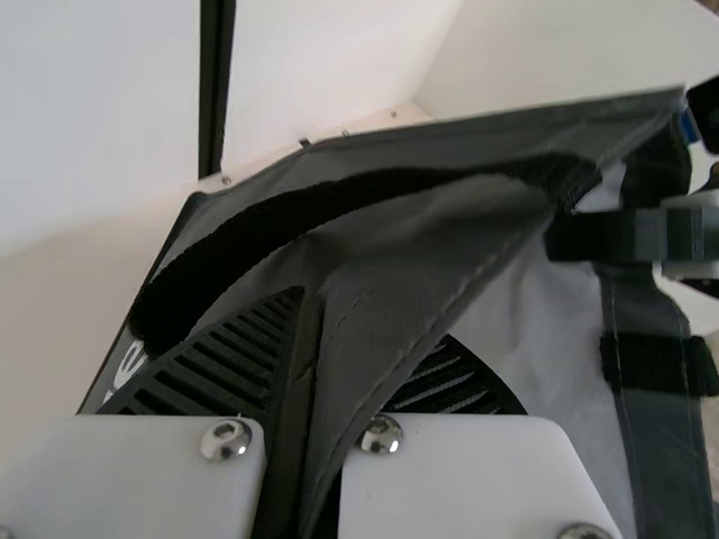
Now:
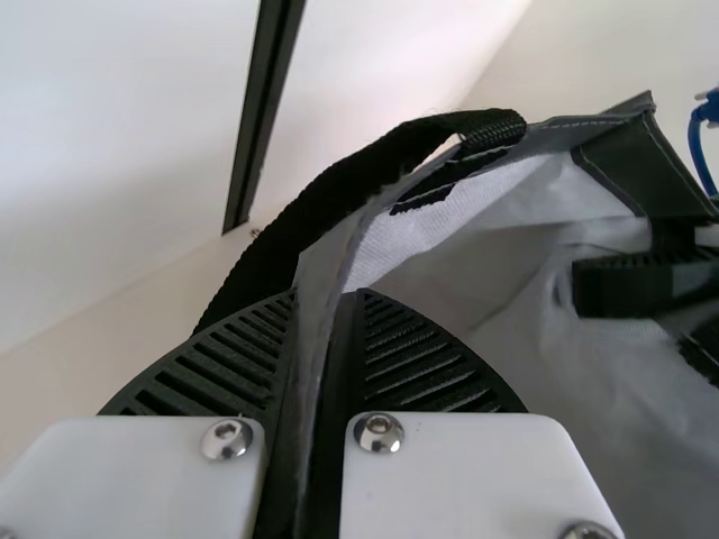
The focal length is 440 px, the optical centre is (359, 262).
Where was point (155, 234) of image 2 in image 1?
[141, 170]
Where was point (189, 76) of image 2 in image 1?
[153, 48]
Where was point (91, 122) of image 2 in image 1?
[89, 73]
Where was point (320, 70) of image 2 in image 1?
[258, 51]
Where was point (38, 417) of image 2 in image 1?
[54, 290]
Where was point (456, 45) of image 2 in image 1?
[389, 41]
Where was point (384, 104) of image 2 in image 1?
[329, 87]
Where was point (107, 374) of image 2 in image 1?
[103, 268]
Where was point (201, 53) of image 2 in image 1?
[160, 32]
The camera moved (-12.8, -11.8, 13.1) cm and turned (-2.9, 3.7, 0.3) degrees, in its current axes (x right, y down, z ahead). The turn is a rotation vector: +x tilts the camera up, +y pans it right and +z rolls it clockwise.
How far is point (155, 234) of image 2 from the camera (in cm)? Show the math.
Match in image 1: (141, 170)
Lens distortion: small
With the camera's turn undone = (141, 170) rotated by (2.9, -3.7, -0.3) degrees = (101, 144)
Disparity in y = 144 - 234 = -90 px
Pixels from centre = 144 - 262 = -118 px
Depth = (focal length * move down - pixels from centre * move ahead) / disparity = (440 * (-11.8) - (-118) * 13.1) / (-90) = (-5192 - (-1545.8)) / (-90) = -3646.2 / (-90) = 40.5 cm
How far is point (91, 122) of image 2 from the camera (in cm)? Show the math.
Match in image 1: (89, 73)
Lens distortion: small
With the camera's turn undone = (89, 73) rotated by (2.9, -3.7, -0.3) degrees = (40, 38)
Disparity in y = 38 - 122 = -84 px
Pixels from centre = 38 - 262 = -224 px
Depth = (focal length * move down - pixels from centre * move ahead) / disparity = (440 * (-11.8) - (-224) * 13.1) / (-84) = (-5192 - (-2934.4)) / (-84) = -2257.6 / (-84) = 26.9 cm
